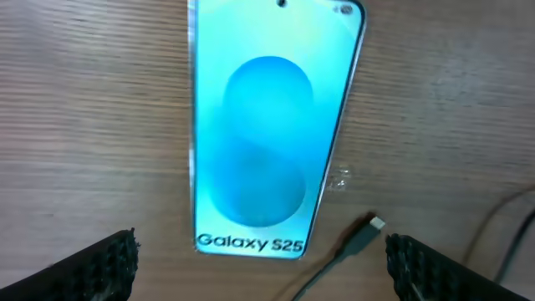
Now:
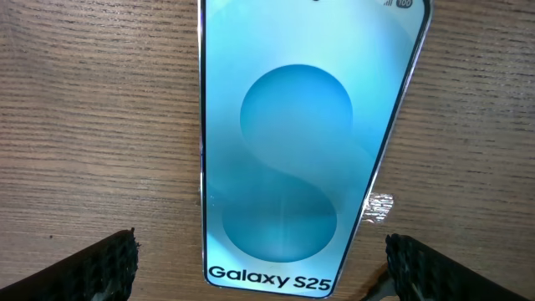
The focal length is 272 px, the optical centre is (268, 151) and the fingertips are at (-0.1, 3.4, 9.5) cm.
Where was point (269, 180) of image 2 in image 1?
[250, 155]
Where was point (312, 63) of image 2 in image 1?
[281, 55]
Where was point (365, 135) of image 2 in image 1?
[322, 114]
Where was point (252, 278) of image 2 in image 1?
[235, 244]
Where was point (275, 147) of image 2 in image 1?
[253, 123]
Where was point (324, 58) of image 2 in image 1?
[290, 51]
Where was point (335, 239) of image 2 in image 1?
[304, 204]
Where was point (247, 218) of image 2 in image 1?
[230, 186]
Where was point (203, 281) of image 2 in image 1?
[192, 249]
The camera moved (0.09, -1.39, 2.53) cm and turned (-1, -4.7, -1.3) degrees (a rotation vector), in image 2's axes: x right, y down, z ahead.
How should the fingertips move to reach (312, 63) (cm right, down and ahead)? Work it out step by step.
Match in image 1: (281, 55)
Lens distortion: small
With the camera's turn undone = (281, 55) rotated by (1, 4.7, 1.3) degrees = (306, 49)
Parallax in y = 49 − 63 = -14 px
Pixels from centre = 49 − 151 = -102 px
Depth = (focal length × move down − pixels from centre × move ahead) ÷ parallax = (272 × (-1.39) − (-102) × 2.53) ÷ (-14) = (-378.08 − (-258.06)) ÷ (-14) = -120.02 ÷ (-14) = 8.6 cm
Right of the camera = (x − centre x) × depth ÷ focal length = (312 − 268) × 8.6 ÷ 272 = 1.4 cm
Down from the camera = (y − centre y) × depth ÷ focal length = (63 − 151) × 8.6 ÷ 272 = -2.8 cm
Offset = (right, down, depth) − fingertips = (1.4, -2.8, 8.6) − (-0.1, 3.4, 9.5) = (1.5, -6.2, -0.9) cm
Between the fingers? no
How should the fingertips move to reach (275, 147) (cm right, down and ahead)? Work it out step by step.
Match in image 1: (253, 123)
Lens distortion: small
With the camera's turn undone = (253, 123) rotated by (1, 4.7, 1.3) degrees = (276, 118)
Parallax in y = 118 − 147 = -29 px
Pixels from centre = 118 − 151 = -33 px
Depth = (focal length × move down − pixels from centre × move ahead) ÷ parallax = (272 × (-1.39) − (-33) × 2.53) ÷ (-29) = (-378.08 − (-83.49)) ÷ (-29) = -294.59 ÷ (-29) = 10.2 cm
Right of the camera = (x − centre x) × depth ÷ focal length = (275 − 268) × 10.2 ÷ 272 = 0.3 cm
Down from the camera = (y − centre y) × depth ÷ focal length = (147 − 151) × 10.2 ÷ 272 = -0.1 cm
Offset = (right, down, depth) − fingertips = (0.3, -0.1, 10.2) − (-0.1, 3.4, 9.5) = (0.4, -3.5, 0.7) cm
Between the fingers? no
